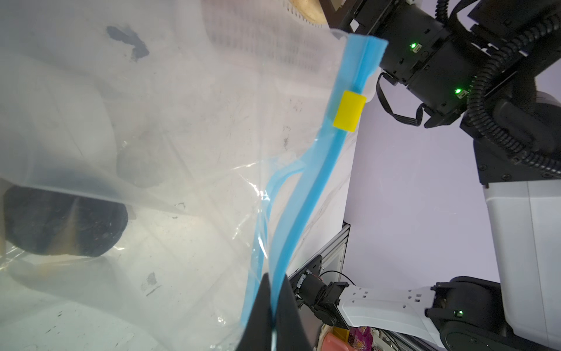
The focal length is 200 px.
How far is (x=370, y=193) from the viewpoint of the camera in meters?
0.696

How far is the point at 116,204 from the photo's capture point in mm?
198

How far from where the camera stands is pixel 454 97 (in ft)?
0.613

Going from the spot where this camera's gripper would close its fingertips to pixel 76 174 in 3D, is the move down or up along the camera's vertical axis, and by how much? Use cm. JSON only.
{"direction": "up", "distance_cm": 5.0}

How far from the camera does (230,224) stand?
1.039 ft

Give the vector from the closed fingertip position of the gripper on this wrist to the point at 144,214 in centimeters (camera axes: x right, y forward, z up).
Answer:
(-14.6, 12.5, 0.7)

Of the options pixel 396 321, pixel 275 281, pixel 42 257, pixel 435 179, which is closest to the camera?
pixel 275 281

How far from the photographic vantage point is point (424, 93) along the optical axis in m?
0.201

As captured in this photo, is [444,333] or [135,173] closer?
[135,173]

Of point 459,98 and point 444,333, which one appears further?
point 444,333

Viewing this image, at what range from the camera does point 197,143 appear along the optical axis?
0.805ft

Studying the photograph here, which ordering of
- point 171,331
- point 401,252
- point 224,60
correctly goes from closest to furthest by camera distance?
point 224,60 < point 171,331 < point 401,252

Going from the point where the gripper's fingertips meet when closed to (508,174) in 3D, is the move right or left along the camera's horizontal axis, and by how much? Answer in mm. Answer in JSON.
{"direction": "right", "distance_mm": 209}

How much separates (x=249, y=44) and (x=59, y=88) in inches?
7.79

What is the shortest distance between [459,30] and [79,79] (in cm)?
33.2

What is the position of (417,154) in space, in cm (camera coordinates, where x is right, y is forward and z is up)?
(41.8, 57.9, 5.2)

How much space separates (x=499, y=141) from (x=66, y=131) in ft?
1.169

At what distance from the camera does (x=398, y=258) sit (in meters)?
0.690

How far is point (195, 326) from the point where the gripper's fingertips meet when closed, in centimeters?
30.7

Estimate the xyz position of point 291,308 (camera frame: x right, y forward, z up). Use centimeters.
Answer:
(0.6, 7.1, -4.6)

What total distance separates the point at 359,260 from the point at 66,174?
34.45 inches

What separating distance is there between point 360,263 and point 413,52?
0.780m

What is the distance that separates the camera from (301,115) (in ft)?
1.268

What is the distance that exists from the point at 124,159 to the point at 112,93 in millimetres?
57

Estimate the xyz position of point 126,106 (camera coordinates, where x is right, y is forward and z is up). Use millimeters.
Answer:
(-141, 186, 58)

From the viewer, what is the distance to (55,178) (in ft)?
0.534

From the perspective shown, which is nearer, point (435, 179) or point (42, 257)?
point (42, 257)
